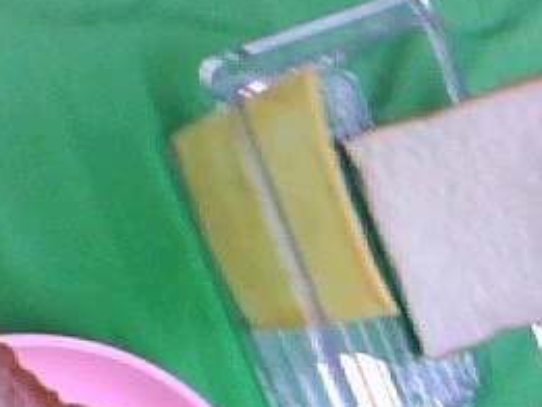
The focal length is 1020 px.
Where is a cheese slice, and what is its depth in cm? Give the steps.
Pixel: (275, 212)
Opposite edges: (243, 107), (317, 321)
Size in pixels = √((317 - 243)² + (321 - 107)²) = 226 px
Actual size ≈ 7.8 cm
Distance from the camera = focal length · actual size / size in pixels = 1020 · 7.8 / 226 = 35.2 cm
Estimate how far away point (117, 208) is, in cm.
36.6
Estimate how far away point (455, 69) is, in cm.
43.5
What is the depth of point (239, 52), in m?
0.361
